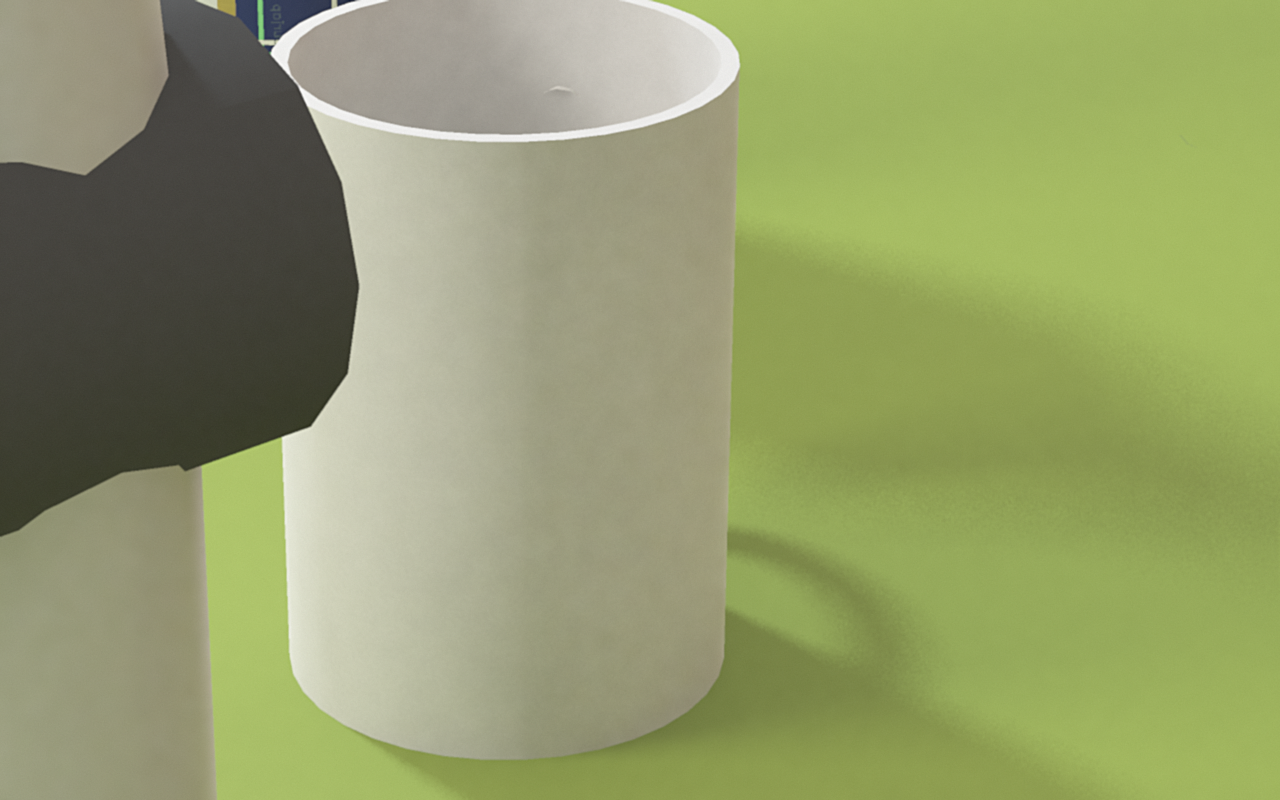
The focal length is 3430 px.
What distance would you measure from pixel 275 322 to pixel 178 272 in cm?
1.6

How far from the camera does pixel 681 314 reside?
0.568 metres

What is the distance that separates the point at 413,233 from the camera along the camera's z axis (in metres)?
0.550

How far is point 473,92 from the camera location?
616 millimetres

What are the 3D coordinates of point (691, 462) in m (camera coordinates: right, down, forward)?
(0.009, 0.011, 0.583)

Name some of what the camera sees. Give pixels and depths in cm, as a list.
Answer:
- mug (519, 374): 55.8 cm

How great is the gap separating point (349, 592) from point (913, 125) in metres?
0.325

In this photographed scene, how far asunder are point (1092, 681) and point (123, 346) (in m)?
0.257

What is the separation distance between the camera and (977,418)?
28.12 inches

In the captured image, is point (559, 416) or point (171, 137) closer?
point (171, 137)

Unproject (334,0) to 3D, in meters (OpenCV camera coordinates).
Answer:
(-0.068, -0.088, 0.759)

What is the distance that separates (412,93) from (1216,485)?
188mm

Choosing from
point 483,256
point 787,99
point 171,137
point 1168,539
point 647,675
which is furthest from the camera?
point 787,99

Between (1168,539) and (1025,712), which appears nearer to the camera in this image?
(1025,712)

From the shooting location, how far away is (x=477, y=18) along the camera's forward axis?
2.003 feet

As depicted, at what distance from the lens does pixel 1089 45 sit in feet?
3.044

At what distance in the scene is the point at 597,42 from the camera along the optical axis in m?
0.610

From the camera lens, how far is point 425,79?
0.612 m
